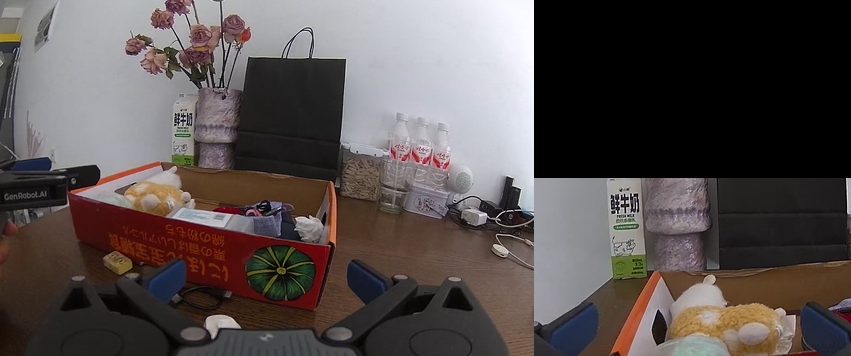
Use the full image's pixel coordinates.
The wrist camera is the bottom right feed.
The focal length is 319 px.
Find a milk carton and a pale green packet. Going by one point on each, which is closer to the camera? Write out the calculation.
Milk carton: at (627, 223), depth ≈ 62.3 cm
Pale green packet: at (699, 350), depth ≈ 20.7 cm
Depths: 20.7 < 62.3
Closer to the camera: pale green packet
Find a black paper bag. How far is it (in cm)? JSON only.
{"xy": [782, 189], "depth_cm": 58.2}
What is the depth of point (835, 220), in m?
0.569
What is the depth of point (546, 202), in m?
0.731
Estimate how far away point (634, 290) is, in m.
0.560
